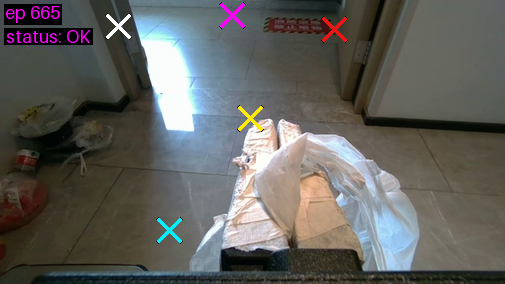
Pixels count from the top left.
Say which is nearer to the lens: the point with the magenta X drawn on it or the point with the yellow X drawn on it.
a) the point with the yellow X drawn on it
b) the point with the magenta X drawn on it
a
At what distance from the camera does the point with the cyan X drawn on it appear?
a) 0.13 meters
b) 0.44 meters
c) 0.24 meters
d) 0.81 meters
d
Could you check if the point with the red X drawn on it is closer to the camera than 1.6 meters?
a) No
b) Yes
a
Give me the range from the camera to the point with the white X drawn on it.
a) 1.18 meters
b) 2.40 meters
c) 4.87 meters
a
